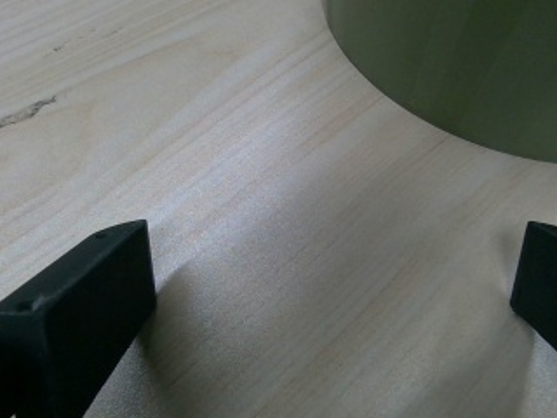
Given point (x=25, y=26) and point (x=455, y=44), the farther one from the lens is point (x=25, y=26).
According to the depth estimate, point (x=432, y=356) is 90 millimeters from the camera.
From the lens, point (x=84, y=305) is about 65 millimeters away.
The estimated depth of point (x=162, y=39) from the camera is 146 millimeters.
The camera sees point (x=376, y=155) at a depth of 117 millimeters.
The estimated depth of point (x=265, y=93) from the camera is 131 millimeters.
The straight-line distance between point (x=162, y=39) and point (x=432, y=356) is 141 millimeters.
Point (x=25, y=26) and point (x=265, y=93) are 101 millimeters apart.
